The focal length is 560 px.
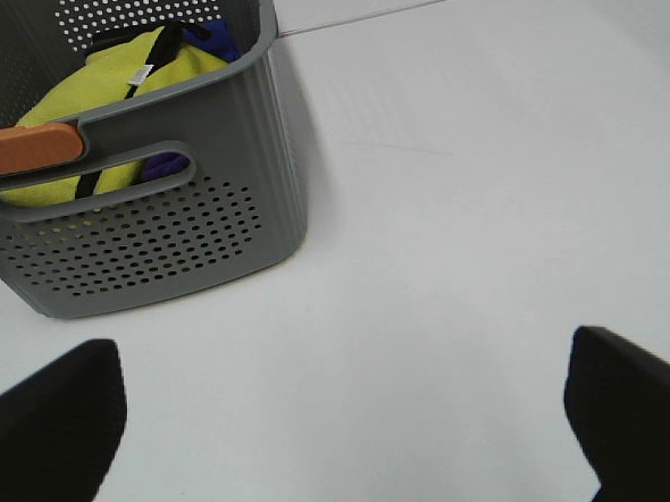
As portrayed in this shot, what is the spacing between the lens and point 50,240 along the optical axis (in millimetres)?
357

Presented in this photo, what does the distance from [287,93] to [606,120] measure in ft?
1.012

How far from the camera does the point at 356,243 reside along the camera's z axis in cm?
45.0

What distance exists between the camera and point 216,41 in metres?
0.563

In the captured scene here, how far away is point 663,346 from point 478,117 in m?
0.257

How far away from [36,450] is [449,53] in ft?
1.901

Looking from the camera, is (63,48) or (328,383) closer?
(328,383)

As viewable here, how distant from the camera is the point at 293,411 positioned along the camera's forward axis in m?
0.372

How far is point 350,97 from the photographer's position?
567mm

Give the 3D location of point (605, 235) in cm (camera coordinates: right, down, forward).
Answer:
(20.4, -1.2, 42.3)

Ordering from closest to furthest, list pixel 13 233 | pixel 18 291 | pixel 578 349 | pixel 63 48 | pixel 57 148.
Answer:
pixel 578 349 < pixel 57 148 < pixel 13 233 < pixel 18 291 < pixel 63 48

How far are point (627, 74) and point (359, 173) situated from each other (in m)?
0.282

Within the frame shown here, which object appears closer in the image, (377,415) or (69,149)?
(69,149)

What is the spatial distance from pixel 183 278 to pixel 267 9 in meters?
0.199

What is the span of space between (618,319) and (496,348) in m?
0.084

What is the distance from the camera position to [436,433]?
1.155ft

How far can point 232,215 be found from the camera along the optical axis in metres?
0.380

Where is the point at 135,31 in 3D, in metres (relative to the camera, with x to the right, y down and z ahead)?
(-0.202, -0.223, 0.566)

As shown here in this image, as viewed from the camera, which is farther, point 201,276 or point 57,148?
point 201,276

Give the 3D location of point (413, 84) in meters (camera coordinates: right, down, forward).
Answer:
(0.081, -0.170, 0.566)

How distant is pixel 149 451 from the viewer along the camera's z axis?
369 millimetres

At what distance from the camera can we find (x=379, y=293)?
41.8 centimetres

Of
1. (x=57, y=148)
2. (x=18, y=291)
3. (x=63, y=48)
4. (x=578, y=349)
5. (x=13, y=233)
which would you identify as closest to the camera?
(x=578, y=349)
